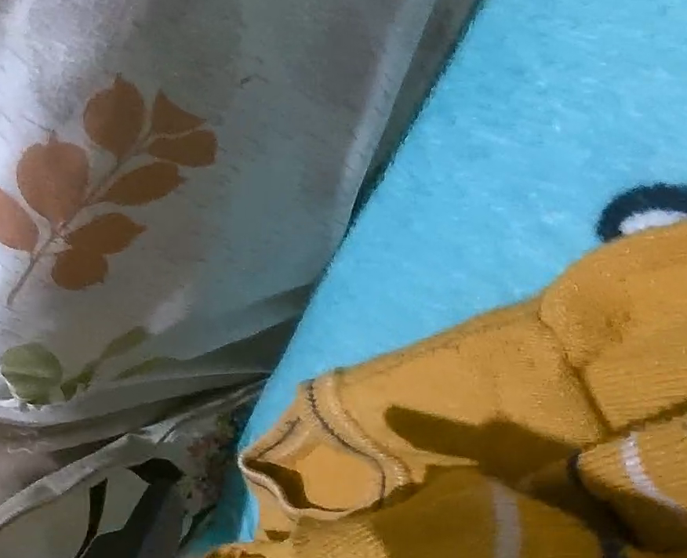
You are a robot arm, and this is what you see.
leaf-print pillow in view	yes
pixel of the yellow striped sweater	592,527
